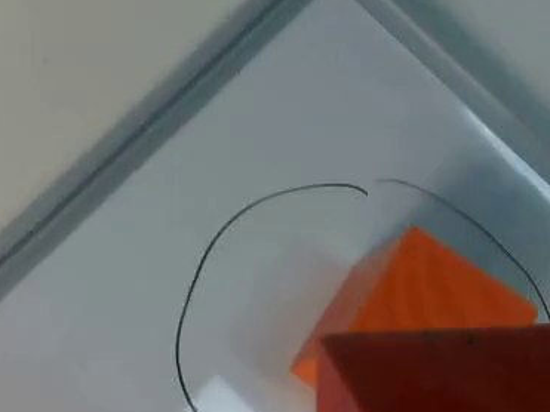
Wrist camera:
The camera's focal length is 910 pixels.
<question>How far back from the lens is the spot at pixel column 11, row 6? A rough figure will do.</question>
<answer>About 0.35 metres.</answer>
<question>how far past the circle at column 190, row 331 is the spot at pixel column 359, row 48, depth-wise
A rough figure will do.</question>
<answer>About 0.06 metres.</answer>
<question>Which one is more in the foreground, the orange cube at column 412, row 295 or the spot at pixel column 80, row 0?</question>
<answer>The orange cube at column 412, row 295.</answer>
<question>The spot at pixel column 498, row 369 is how far from the camera? A rough figure will do.</question>
<answer>About 0.13 metres.</answer>
<question>distance from camera to the spot at pixel column 20, row 135? A rough figure will do.</question>
<answer>About 0.33 metres.</answer>
<question>So how far away from us is the spot at pixel column 40, row 381 in this picture? A rough figure will do.</question>
<answer>About 0.30 metres.</answer>
<question>distance from camera to the spot at pixel column 495, row 166? A rough figure will do.</question>
<answer>About 0.38 metres.</answer>
